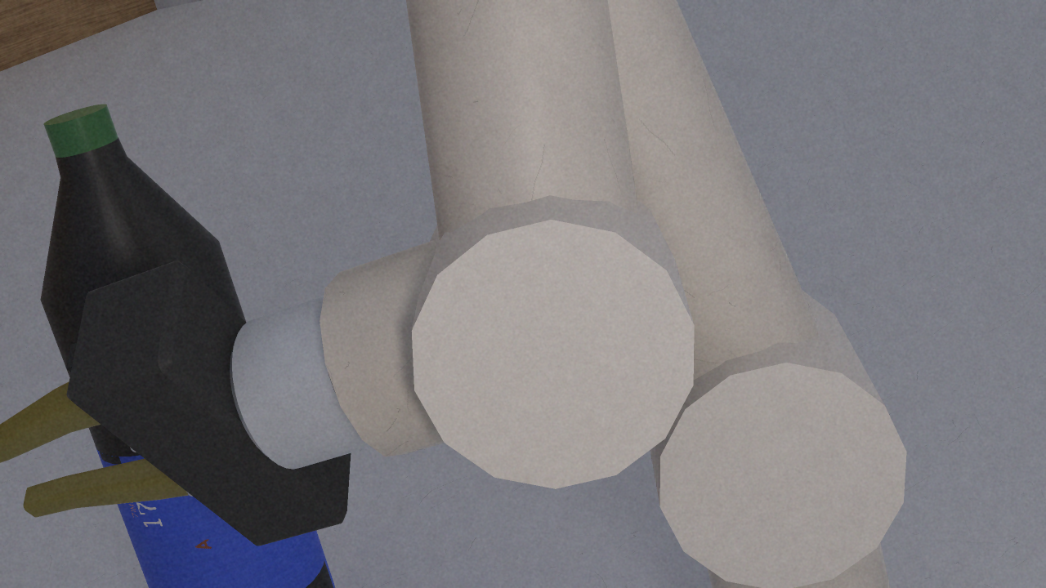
Input: Find which of the point at 826,72 and the point at 540,7 lies farther from the camera.
Output: the point at 826,72
Input: Depth-wise, which is further back, the point at 753,551 or the point at 246,556?
Output: the point at 246,556
Input: If you stretched a string from the point at 681,1 straight to the point at 740,307, how long would it be? In inches, please.
Output: approximately 78.6 inches
Input: camera to the point at 669,521 distance pls
In inches, please.
Output: approximately 22.6 inches
Input: Say the depth of the point at 740,307. In inches, please.
Output: approximately 22.2 inches
Input: How far away from the viewer does the point at 681,1 sit? In inches, please.
Output: approximately 98.3 inches
